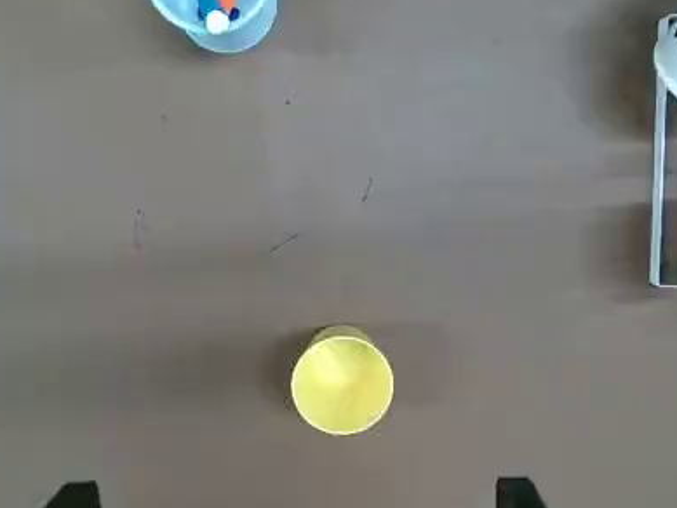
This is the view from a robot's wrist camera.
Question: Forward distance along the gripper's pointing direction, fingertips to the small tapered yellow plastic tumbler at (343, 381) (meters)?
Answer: Roughly 0.366 m.

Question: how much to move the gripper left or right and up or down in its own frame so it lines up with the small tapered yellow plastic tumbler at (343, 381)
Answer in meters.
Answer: 0.009 m right; 0.095 m down.

